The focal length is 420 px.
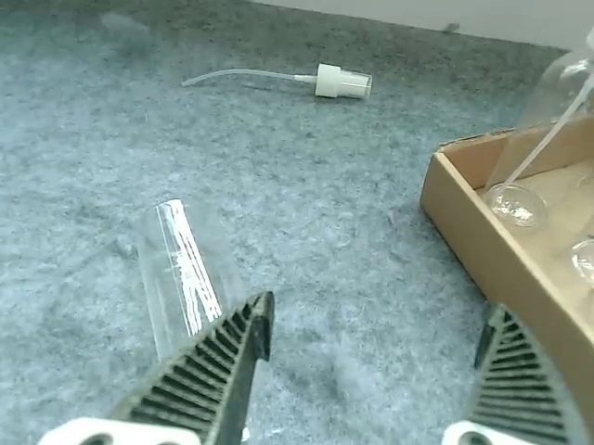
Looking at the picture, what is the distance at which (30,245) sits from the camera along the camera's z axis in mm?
226

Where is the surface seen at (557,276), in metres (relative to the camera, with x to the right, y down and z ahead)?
(0.133, 0.029, 0.224)

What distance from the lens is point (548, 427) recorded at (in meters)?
0.077

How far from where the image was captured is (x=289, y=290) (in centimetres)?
21.5

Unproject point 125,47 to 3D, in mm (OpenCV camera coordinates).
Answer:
(-156, -150, 359)

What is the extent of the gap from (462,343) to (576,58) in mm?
138

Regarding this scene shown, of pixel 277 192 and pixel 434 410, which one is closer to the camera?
pixel 434 410

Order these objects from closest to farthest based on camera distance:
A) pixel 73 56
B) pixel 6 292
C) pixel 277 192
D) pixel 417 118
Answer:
1. pixel 6 292
2. pixel 277 192
3. pixel 417 118
4. pixel 73 56

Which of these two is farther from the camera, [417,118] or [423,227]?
[417,118]

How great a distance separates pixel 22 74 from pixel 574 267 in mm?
409

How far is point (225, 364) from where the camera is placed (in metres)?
0.095

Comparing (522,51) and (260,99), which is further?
(522,51)

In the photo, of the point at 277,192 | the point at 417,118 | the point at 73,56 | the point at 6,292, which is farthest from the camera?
the point at 73,56

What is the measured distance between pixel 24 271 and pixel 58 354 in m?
0.055

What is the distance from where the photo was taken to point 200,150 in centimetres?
28.0

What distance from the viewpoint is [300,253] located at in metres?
0.230

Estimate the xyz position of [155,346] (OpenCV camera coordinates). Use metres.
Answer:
(-0.070, 0.057, 0.193)

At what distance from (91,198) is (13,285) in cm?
6.3

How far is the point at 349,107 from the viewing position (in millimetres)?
317

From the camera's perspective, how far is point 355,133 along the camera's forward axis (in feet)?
0.976

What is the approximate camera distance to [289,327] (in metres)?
0.202

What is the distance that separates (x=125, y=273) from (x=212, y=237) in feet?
0.156
